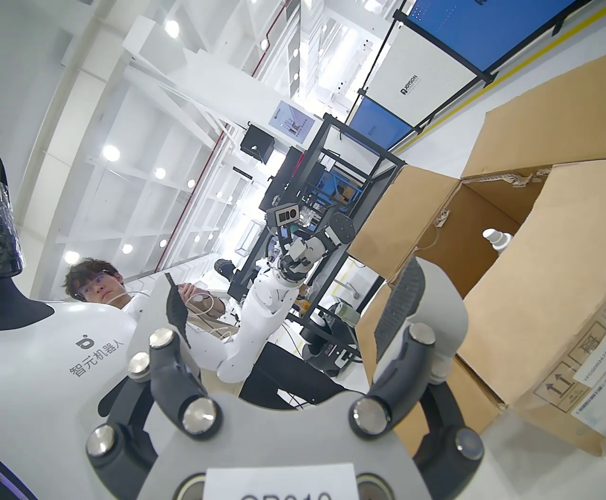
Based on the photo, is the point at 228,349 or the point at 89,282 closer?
the point at 228,349

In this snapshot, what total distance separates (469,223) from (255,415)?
50.8 centimetres

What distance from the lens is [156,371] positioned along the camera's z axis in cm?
7.0

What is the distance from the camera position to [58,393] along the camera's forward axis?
23.6cm

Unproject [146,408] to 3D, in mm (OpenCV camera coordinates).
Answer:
(-49, 51, 73)

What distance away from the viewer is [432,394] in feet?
0.246

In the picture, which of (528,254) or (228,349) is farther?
(228,349)

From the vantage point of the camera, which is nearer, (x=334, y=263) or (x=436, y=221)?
(x=436, y=221)

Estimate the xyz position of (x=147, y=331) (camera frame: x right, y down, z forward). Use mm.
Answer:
(-56, 30, 86)

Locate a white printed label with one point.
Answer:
(589, 372)

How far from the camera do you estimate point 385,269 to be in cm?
47.5

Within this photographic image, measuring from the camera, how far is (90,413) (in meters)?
0.252

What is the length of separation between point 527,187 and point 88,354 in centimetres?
61.7

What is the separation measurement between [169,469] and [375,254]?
493 mm

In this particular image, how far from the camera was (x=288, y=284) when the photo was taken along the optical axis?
48.7cm

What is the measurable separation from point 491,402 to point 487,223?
1.185 feet

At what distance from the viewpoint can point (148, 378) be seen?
2.99 inches

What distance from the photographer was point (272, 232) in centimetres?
46.5
